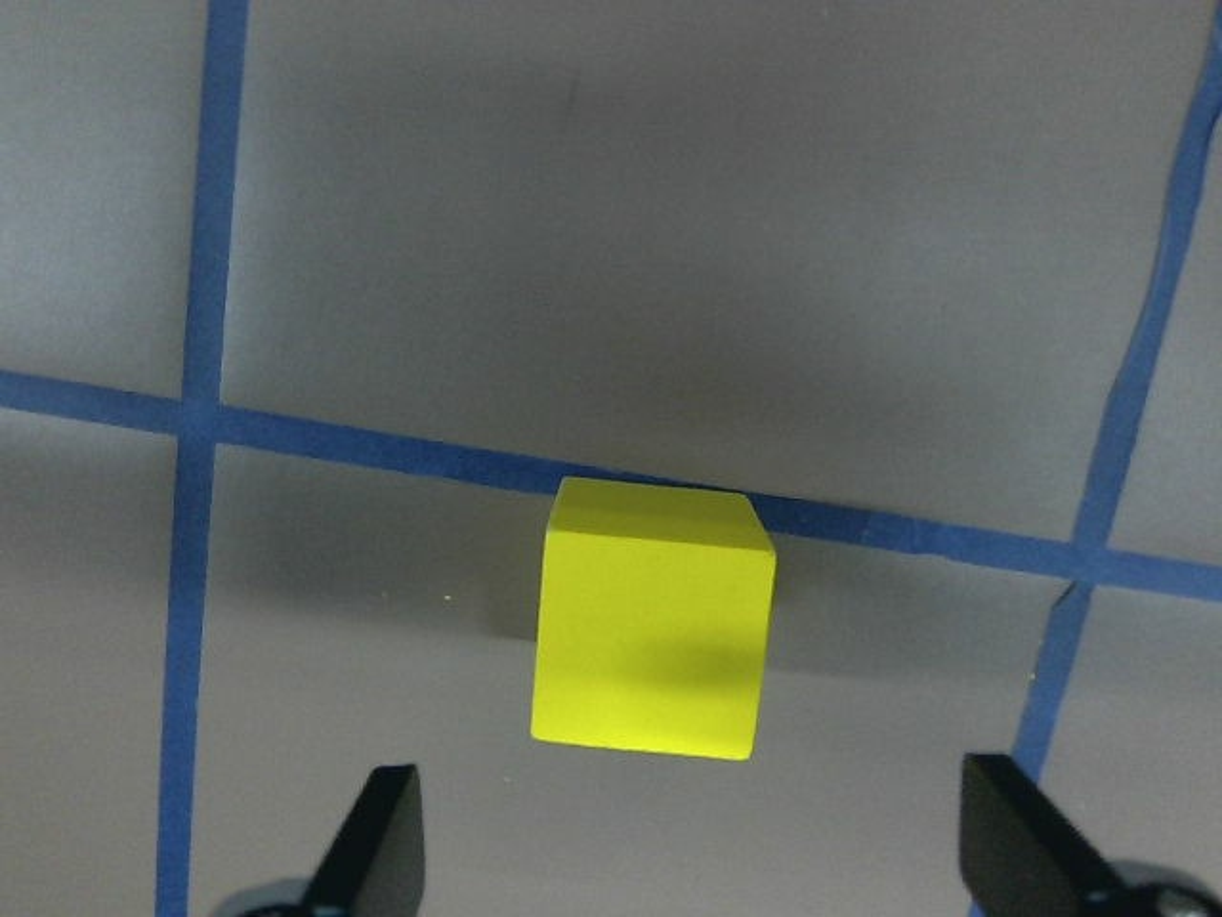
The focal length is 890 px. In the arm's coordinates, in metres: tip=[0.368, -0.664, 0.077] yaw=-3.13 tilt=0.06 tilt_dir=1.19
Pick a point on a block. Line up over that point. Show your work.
Block: pixel (653, 619)
Going straight down, the gripper lands at: (679, 715)
Gap right in the picture ≈ -0.006 m
Gap up in the picture ≈ 0.021 m
Picture right, in the arm's axes = (cos(yaw), sin(yaw)) = (cos(-3.13), sin(-3.13)) = (-1.000, -0.012)
Picture up, in the arm's axes = (-sin(yaw), cos(yaw)) = (0.012, -1.000)
Move = gap right × picture right + gap up × picture up = -0.006 × (-1.000, -0.012) + 0.021 × (0.012, -1.000) = (0.006, -0.021) m
New position = tip + move = (0.368, -0.664) + (0.006, -0.021) = (0.374, -0.685) m
Length of the move = √(0.006² + (-0.021)²) = 0.022 m
Lined up to begin with (within 0.02 m)? 0.022 ≥ 0.02, so no
